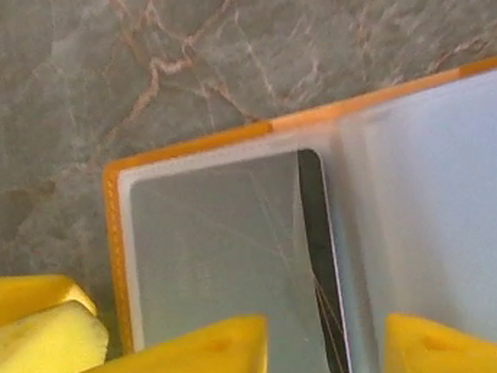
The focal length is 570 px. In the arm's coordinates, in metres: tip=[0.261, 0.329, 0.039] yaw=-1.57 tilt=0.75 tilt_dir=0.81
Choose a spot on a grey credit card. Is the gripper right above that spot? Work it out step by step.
Grey credit card: at (231, 236)
Going straight down, the gripper lands at: (363, 324)
Offset right in the image ~ -0.032 m
Offset up in the image ~ 0.014 m
Image right, in the arm's axes = (cos(yaw), sin(yaw)) = (cos(-1.57), sin(-1.57)) = (0.001, -1.000)
Image up, in the arm's axes = (-sin(yaw), cos(yaw)) = (1.000, 0.001)
Move = offset right * image right + offset up * image up = -0.032 * (0.001, -1.000) + 0.014 * (1.000, 0.001) = (0.014, 0.032) m
New position = tip + move = (0.261, 0.329) + (0.014, 0.032) = (0.275, 0.361) m
Distance to move = sqrt(0.014**2 + 0.032**2) = 0.035 m
Lined up (within 0.02 m)? 0.035 >= 0.02, so no
